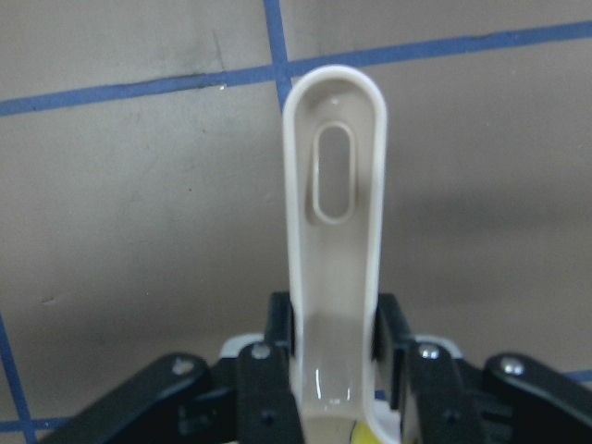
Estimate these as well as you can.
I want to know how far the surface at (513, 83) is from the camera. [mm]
275 mm
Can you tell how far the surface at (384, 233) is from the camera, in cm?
29.3 cm
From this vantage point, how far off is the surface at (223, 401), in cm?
10.2 cm
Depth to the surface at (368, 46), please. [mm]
274 mm
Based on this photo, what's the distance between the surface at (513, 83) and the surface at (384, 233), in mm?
127 mm
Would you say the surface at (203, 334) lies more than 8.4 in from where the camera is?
Yes
